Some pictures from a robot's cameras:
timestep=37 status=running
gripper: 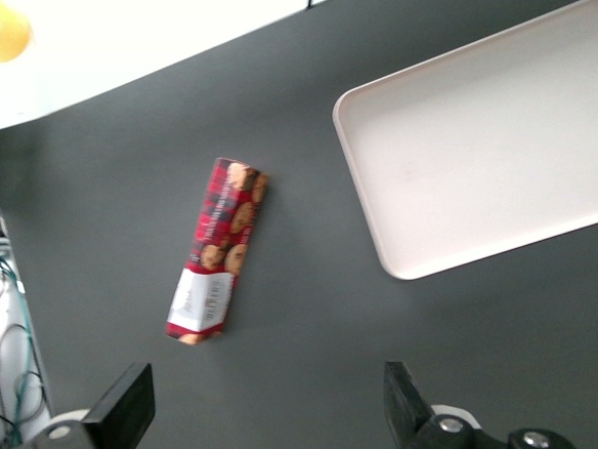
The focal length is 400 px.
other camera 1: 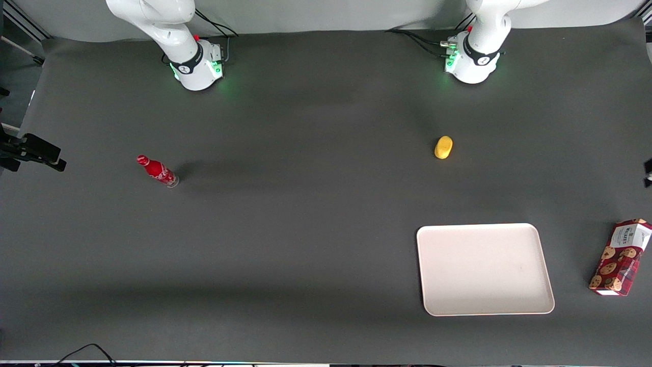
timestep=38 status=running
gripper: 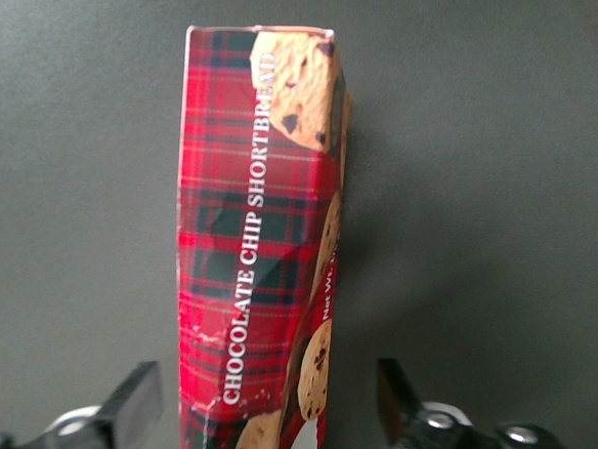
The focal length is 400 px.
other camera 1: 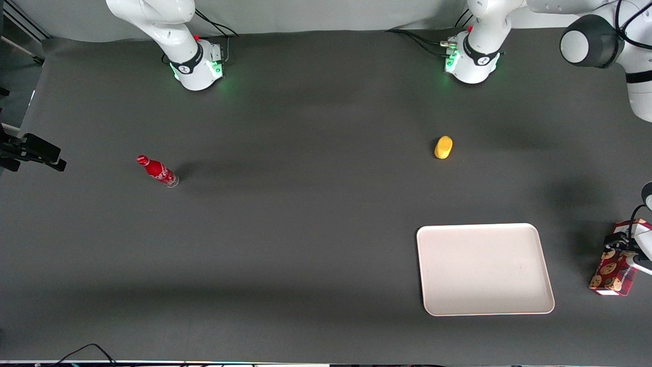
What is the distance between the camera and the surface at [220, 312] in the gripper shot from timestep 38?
Roughly 11.3cm from the viewpoint.
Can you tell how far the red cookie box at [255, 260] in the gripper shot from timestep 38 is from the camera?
Depth: 11.2cm.
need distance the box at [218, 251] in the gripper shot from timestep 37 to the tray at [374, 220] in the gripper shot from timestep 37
roughly 20.3cm
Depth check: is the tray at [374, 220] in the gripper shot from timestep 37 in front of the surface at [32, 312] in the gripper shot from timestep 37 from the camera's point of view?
yes
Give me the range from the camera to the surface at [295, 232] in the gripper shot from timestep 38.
Roughly 11.1cm from the viewpoint.
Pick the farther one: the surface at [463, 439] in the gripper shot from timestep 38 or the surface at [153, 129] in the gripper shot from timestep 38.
The surface at [153, 129] in the gripper shot from timestep 38, it's more distant.
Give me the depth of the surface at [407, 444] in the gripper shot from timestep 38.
Its depth is about 9.2cm.
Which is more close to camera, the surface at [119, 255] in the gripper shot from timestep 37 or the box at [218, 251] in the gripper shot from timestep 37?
The box at [218, 251] in the gripper shot from timestep 37, it seems.
